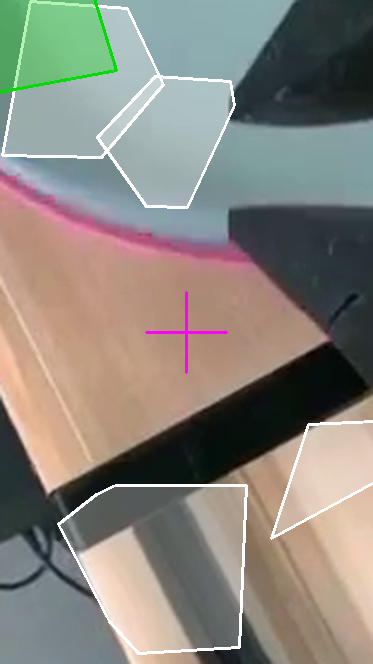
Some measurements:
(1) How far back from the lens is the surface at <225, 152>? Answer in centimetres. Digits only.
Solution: 15.6
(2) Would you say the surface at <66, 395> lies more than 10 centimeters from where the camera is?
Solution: yes
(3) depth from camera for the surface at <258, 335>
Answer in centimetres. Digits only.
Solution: 18.4
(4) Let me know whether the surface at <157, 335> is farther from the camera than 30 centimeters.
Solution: no
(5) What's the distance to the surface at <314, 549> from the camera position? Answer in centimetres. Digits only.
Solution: 31.3
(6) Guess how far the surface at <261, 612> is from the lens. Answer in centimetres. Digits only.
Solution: 31.3
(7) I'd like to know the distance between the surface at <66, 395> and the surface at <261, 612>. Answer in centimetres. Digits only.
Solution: 16.4
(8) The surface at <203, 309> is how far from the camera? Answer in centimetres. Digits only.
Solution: 18.5
